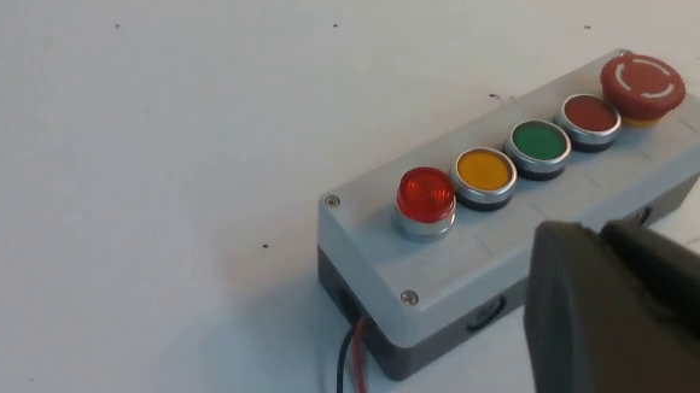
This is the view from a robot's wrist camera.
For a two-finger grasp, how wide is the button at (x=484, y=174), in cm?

2.8

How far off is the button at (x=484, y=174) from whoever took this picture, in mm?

326

